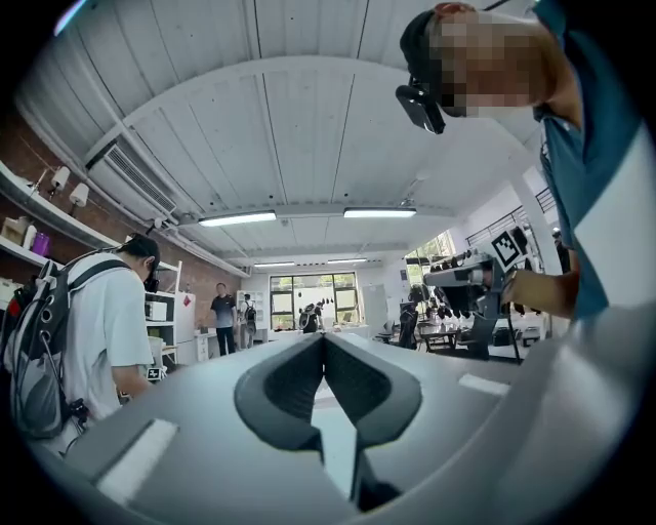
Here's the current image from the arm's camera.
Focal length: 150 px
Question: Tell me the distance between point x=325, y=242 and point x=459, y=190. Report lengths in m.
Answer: Somewhere around 3.252 m.

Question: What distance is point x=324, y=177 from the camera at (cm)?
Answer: Maybe 196.3 cm.

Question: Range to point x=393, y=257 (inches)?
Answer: Around 206.2 in.

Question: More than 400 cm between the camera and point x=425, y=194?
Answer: no

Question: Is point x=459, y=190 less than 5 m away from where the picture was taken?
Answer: yes

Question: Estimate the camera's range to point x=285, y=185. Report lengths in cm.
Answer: Point x=285, y=185 sits about 201.7 cm away.

